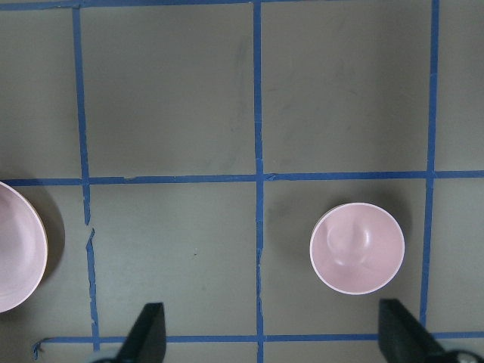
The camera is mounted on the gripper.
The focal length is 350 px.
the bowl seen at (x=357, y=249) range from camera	49.3 centimeters
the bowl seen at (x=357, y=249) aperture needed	11.9 centimeters
